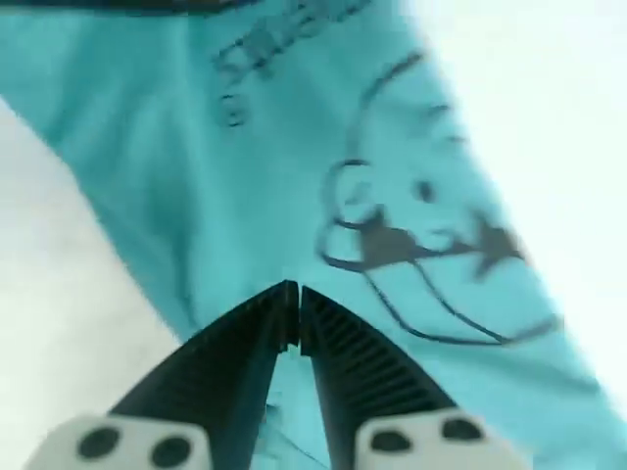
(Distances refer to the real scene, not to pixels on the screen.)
dist the spot at pixel <538, 172> to the spot at pixel <368, 454>: 16.2 centimetres
the spot at pixel <14, 214> z-depth: 17.4 centimetres
viewer distance to the spot at pixel <432, 150>: 18.5 centimetres
